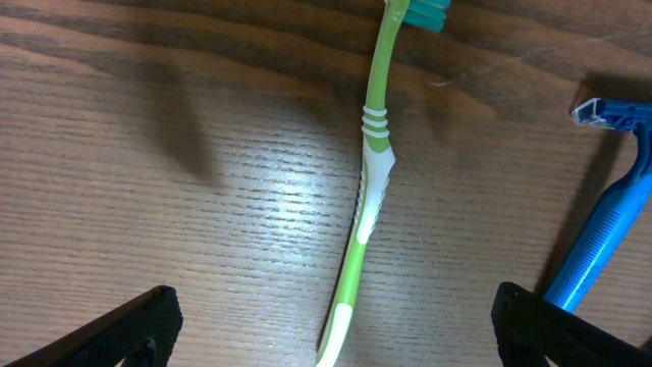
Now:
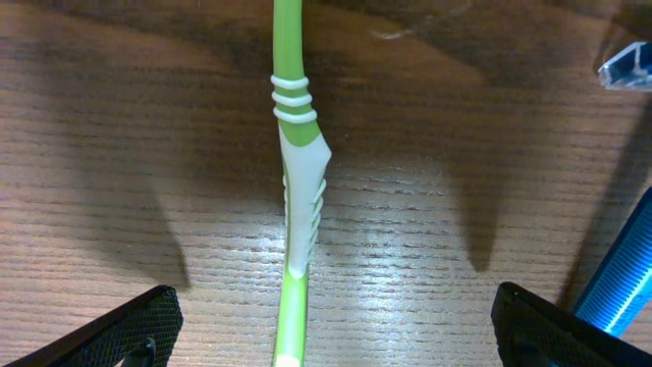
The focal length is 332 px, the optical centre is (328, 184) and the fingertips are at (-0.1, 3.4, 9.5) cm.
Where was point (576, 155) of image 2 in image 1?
[556, 168]
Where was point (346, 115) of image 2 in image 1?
[404, 134]
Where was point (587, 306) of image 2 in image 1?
[560, 277]
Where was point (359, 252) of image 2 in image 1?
[400, 230]
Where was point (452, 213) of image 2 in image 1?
[469, 204]
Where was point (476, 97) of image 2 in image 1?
[490, 126]
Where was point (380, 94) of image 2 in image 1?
[428, 121]
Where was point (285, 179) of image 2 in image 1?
[364, 175]
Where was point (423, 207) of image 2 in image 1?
[449, 199]
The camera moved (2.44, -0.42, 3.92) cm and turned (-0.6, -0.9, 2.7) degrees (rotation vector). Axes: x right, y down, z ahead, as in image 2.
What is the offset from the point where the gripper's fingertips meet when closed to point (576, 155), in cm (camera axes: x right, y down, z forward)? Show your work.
Same point in image 1: (556, 168)
Lens distortion: small
Corrected for the turn = (556, 168) rotated by (0.6, 0.9, -2.7) degrees = (563, 153)
Disparity in x = 563 − 576 = -13 px
Pixels from centre = 563 − 328 = 235 px
Depth = (focal length × move right − pixels from centre × move ahead) / disparity = (332 × 2.44 − 235 × 3.92) / (-13) = (810.08 − 921.2) / (-13) = -111.12 / (-13) = 8.5 cm
Right of the camera = (x − centre x) × depth / focal length = (576 − 328) × 8.5 / 332 = 6.3 cm
Down from the camera = (y − centre y) × depth / focal length = (155 − 184) × 8.5 / 332 = -0.7 cm
Offset = (right, down, depth) − fingertips = (6.3, -0.7, 8.5) − (-0.1, 3.4, 9.5) = (6.4, -4.1, -1.0) cm
Between the fingers? no
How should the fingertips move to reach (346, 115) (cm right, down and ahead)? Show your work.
Same point in image 1: (404, 134)
Lens distortion: small
Corrected for the turn = (404, 134) rotated by (0.6, 0.9, -2.7) degrees = (407, 127)
Disparity in x = 407 − 346 = 61 px
Pixels from centre = 407 − 328 = 79 px
Depth = (focal length × move right − pixels from centre × move ahead) / disparity = (332 × 2.44 − 79 × 3.92) / 61 = (810.08 − 309.68) / 61 = 500.4 / 61 = 8.2 cm
Right of the camera = (x − centre x) × depth / focal length = (346 − 328) × 8.2 / 332 = 0.4 cm
Down from the camera = (y − centre y) × depth / focal length = (115 − 184) × 8.2 / 332 = -1.7 cm
Offset = (right, down, depth) − fingertips = (0.4, -1.7, 8.2) − (-0.1, 3.4, 9.5) = (0.5, -5.1, -1.3) cm
Between the fingers? no
